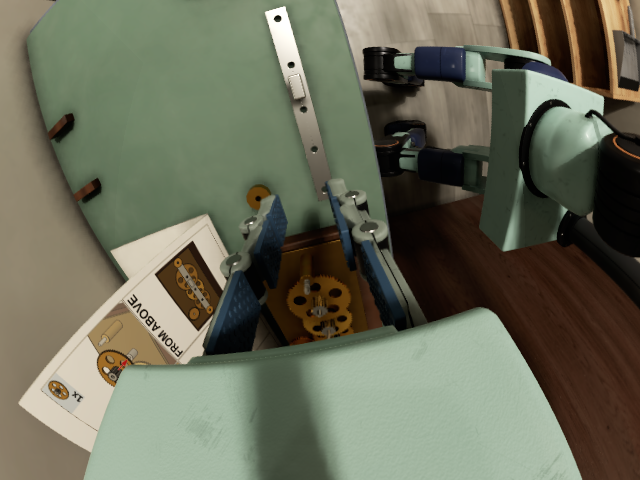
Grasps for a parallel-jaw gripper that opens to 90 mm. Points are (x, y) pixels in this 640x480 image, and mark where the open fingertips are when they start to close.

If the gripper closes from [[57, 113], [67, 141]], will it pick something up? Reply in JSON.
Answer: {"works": true}

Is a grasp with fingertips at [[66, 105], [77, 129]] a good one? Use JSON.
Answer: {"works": true}

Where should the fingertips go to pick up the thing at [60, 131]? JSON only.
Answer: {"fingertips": [[59, 115], [67, 136]]}

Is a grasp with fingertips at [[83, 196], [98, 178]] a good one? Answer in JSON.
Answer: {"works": false, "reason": "finger_hits_object"}

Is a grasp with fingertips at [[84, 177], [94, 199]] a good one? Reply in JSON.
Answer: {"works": true}

